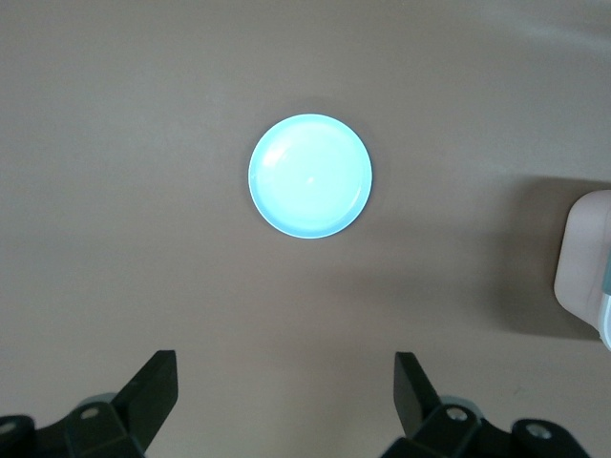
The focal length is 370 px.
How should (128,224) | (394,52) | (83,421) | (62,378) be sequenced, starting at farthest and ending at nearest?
(62,378) → (128,224) → (394,52) → (83,421)

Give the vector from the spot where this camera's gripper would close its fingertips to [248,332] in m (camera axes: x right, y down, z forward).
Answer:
(-0.089, 0.103, 0.449)

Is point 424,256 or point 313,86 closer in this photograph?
point 313,86

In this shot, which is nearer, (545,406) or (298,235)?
(298,235)

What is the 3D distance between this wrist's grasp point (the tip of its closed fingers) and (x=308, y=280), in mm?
435

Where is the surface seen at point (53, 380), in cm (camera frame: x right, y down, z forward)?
(-43.7, 25.3, 62.9)

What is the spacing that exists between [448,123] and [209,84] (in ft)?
1.21

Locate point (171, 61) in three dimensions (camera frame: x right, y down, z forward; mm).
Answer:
(-206, -258, 552)

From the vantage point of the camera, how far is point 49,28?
0.55 m

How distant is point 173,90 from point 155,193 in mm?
160

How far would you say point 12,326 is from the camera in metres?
0.61

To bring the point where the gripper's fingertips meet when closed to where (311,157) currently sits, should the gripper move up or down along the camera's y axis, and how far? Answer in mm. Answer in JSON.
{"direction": "up", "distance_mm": 177}

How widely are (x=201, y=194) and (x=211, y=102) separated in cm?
14.0

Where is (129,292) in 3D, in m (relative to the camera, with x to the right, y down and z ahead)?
(-0.294, 0.098, 0.605)

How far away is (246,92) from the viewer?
558 millimetres

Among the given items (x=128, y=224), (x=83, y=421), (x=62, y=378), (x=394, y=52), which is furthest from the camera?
(x=62, y=378)

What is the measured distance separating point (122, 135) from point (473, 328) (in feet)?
2.10

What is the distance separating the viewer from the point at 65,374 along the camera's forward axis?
2.057 ft

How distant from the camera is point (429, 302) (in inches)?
23.77

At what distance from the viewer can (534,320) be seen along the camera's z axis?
60.6 centimetres

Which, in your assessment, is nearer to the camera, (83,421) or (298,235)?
(83,421)

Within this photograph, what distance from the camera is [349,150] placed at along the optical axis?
1.832 ft

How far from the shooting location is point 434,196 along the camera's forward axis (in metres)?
0.58

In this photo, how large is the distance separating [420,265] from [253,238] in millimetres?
271

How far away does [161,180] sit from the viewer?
578 mm

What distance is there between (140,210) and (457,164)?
0.50 metres

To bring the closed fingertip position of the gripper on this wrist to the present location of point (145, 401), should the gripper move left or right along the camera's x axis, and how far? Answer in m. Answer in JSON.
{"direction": "left", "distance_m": 0.044}
